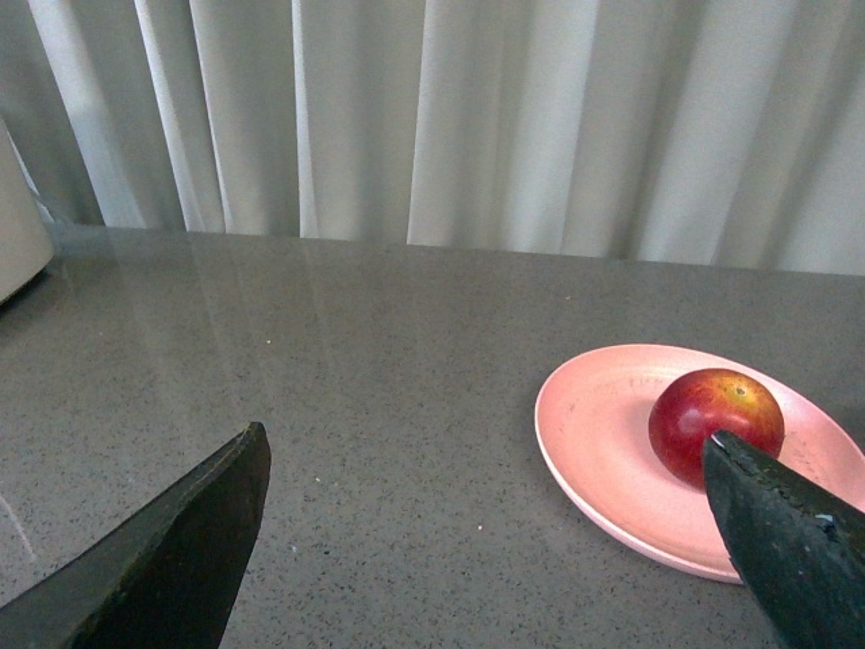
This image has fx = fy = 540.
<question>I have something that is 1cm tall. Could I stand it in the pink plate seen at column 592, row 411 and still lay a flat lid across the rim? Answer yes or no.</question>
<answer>yes</answer>
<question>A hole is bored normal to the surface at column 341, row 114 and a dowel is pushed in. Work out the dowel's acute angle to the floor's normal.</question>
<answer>82°</answer>
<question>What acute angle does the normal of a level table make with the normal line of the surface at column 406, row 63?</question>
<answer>89°</answer>
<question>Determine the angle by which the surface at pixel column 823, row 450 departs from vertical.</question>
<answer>46°</answer>
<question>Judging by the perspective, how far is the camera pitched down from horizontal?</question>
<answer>31°</answer>
